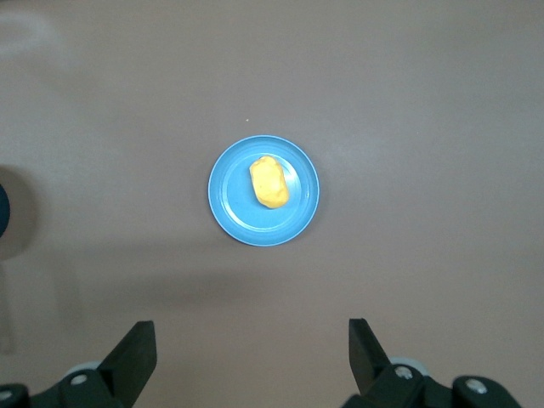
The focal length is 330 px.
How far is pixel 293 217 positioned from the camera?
596mm

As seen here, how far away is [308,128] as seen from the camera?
23.49 inches

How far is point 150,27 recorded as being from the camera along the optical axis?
1.921 feet

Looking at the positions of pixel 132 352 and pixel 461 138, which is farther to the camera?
pixel 461 138

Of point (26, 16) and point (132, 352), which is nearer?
point (132, 352)

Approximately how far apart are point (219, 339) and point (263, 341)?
0.083 metres

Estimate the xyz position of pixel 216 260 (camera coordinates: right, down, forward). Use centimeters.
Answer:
(-10.7, 10.2, 60.9)

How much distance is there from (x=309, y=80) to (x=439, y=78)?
236mm

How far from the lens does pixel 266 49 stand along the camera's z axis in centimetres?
58.8

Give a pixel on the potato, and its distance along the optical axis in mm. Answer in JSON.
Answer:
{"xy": [269, 182], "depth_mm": 565}

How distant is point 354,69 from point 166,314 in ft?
1.865

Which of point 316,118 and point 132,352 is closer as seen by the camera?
point 132,352

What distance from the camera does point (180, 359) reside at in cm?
61.3

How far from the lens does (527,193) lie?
602 mm

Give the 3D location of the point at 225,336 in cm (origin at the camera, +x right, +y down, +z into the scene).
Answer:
(-9.1, 24.5, 61.3)

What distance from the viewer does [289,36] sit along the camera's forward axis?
1.924 ft

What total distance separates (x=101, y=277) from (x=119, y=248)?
0.212 ft

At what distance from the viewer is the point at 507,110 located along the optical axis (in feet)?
1.946
